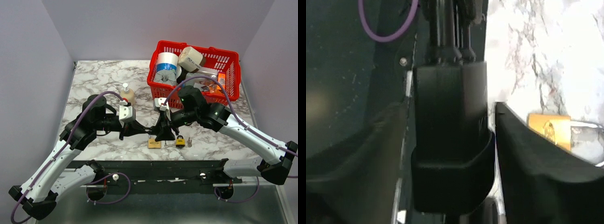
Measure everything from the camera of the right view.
### Work out how far the black lock at <449, 150> is from the camera's viewpoint.
1) 3.9 inches
2) 7.2 inches
1

